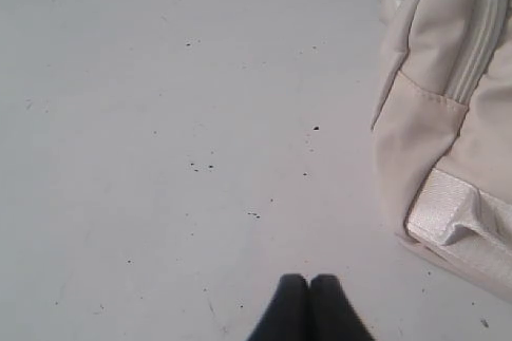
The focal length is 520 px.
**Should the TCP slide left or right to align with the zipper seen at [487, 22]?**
Right.

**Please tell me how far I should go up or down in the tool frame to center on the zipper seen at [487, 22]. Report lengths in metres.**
Up: 0.052m.

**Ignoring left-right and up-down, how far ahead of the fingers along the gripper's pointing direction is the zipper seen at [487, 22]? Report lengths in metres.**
0.158m.

